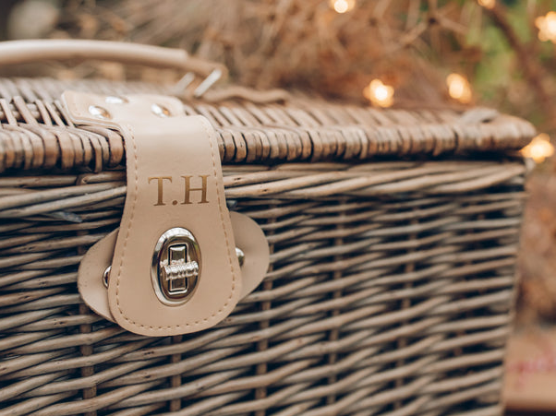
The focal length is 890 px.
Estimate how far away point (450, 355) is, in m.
0.459
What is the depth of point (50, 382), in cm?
36.1
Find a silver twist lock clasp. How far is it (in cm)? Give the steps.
Position in the image: (175, 266)
Edges: (172, 304), (179, 228)
Span in the image = √((179 - 172)² + (304 - 228)²) = 76 px
True span ≈ 3.2 cm
Distance = focal length × true span / span in the image = 890 × 3.2 / 76 = 37.5 cm
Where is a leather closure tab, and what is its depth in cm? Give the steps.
Position in the image: (166, 218)
Edges: (144, 96), (188, 332)
Span in the image = √((188 - 144)² + (332 - 96)²) = 240 px
True span ≈ 9.9 cm
Distance = focal length × true span / span in the image = 890 × 9.9 / 240 = 36.7 cm
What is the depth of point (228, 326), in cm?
39.0
